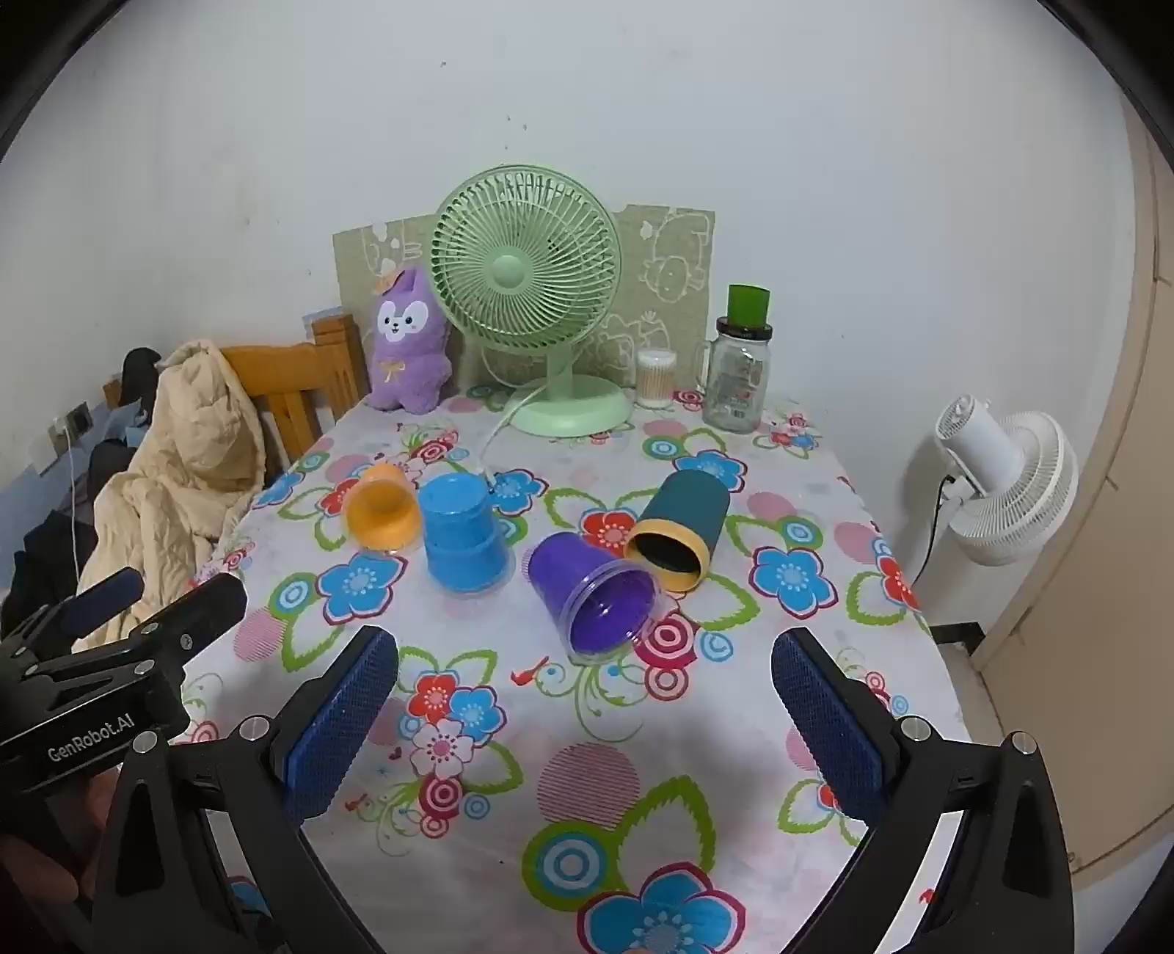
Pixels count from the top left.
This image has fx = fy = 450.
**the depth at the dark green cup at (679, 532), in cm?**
31.9 cm, roughly.

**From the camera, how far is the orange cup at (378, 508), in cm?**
The orange cup at (378, 508) sits about 40.3 cm away.

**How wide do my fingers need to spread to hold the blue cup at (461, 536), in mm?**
58 mm wide.

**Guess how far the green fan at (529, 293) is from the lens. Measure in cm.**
It's roughly 41.8 cm from the lens.

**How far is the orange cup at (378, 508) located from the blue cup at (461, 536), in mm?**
About 142 mm apart.

